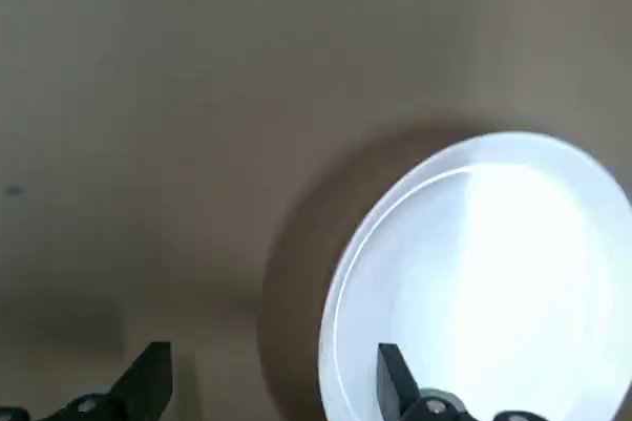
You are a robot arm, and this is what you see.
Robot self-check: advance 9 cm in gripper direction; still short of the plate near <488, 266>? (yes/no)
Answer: no
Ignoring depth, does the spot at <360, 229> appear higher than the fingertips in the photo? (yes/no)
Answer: Yes.
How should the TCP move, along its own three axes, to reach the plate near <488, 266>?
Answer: In gripper coordinates, the offset from the fingertips to the plate near <488, 266> is 4.1 in right, 0.8 in up and 2.2 in forward.
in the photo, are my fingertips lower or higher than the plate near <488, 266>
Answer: In the photo, the fingertips appear lower than the plate near <488, 266>.
